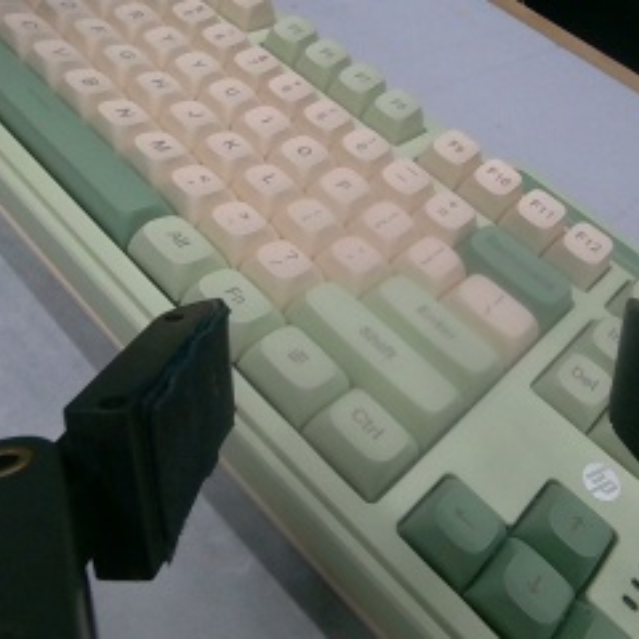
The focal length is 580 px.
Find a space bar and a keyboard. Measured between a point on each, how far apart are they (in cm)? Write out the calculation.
Space bar: at (94, 174), depth: about 16.1 cm
Keyboard: at (211, 163), depth: about 18.0 cm
Gap in the image plane: about 2.8 cm
Depth gap = 18.0 - 16.1 = 1.9 cm
Straight-line distance = sqrt(gap in the image plane^2 + depth gap^2) = sqrt(2.8^2 + 1.9^2) = 3.4 cm
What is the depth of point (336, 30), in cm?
33.0
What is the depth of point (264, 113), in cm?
19.6
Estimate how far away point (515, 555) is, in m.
0.122
